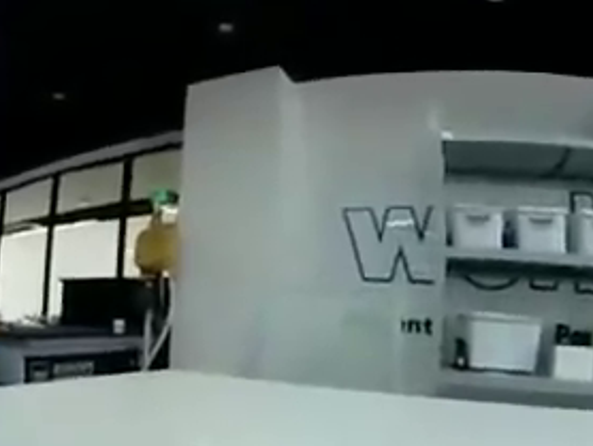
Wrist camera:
Comparing point (118, 442) and point (572, 220), the smaller distance from the camera belongs to point (118, 442).
The depth of point (508, 195) is 2.66 meters.
The depth of point (84, 178) is 4.35 meters.
